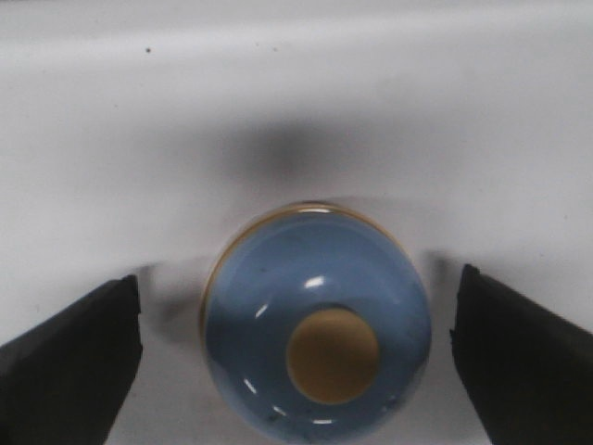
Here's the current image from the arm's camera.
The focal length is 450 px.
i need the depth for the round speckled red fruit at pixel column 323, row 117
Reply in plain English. I can't spot any round speckled red fruit.
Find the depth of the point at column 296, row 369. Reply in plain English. The camera sees the point at column 296, row 369 at a depth of 9.8 cm.
